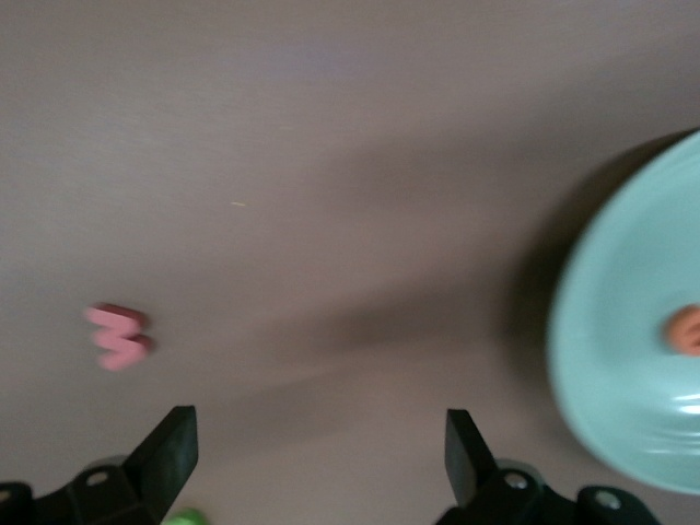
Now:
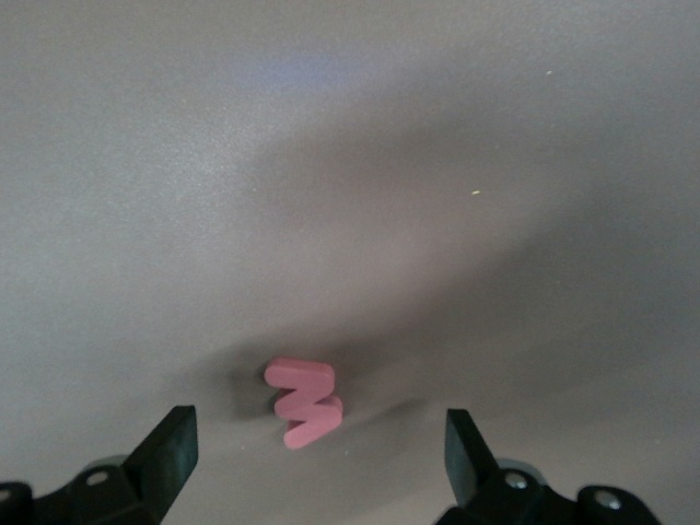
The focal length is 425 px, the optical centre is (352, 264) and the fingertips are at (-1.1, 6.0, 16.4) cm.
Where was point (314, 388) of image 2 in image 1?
[122, 327]
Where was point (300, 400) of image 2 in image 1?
[111, 335]
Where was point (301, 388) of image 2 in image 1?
[112, 326]
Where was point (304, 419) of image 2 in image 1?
[115, 349]
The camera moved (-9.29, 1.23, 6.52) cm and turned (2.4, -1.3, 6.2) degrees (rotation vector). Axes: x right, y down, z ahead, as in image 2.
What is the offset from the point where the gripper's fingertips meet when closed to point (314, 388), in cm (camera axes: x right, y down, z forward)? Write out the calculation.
Same point in image 1: (122, 327)
Lens distortion: small
With the camera's turn undone = (122, 327) rotated by (-2.4, 1.3, -6.2) degrees = (141, 368)
Disparity in x = 141 - 314 = -173 px
Pixels from centre = 141 - 352 = -211 px
Depth = (focal length × move right - pixels from centre × move ahead) / disparity = (425 × (-9.29) - (-211) × 6.52) / (-173) = (-3948.25 - (-1375.72)) / (-173) = -2572.53 / (-173) = 14.9 cm
Right of the camera = (x - centre x) × depth / focal length = (314 - 352) × 14.9 / 425 = -1.3 cm
Down from the camera = (y - centre y) × depth / focal length = (388 - 264) × 14.9 / 425 = 4.3 cm
From the fingertips = (right, down, depth) - fingertips = (-1.3, 4.3, 14.9) - (-1.1, 6.0, 16.4) = (-0.2, -1.7, -1.5) cm
Between the fingers? maybe
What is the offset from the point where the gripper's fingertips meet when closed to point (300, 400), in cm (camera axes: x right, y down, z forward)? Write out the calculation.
Same point in image 1: (111, 335)
Lens distortion: small
With the camera's turn undone = (111, 335) rotated by (-2.4, 1.3, -6.2) degrees = (131, 378)
Disparity in x = 131 - 300 = -169 px
Pixels from centre = 131 - 352 = -221 px
Depth = (focal length × move right - pixels from centre × move ahead) / disparity = (425 × (-9.29) - (-221) × 6.52) / (-169) = (-3948.25 - (-1440.92)) / (-169) = -2507.33 / (-169) = 14.8 cm
Right of the camera = (x - centre x) × depth / focal length = (300 - 352) × 14.8 / 425 = -1.8 cm
Down from the camera = (y - centre y) × depth / focal length = (400 - 264) × 14.8 / 425 = 4.7 cm
From the fingertips = (right, down, depth) - fingertips = (-1.8, 4.7, 14.8) - (-1.1, 6.0, 16.4) = (-0.7, -1.3, -1.6) cm
Between the fingers? maybe
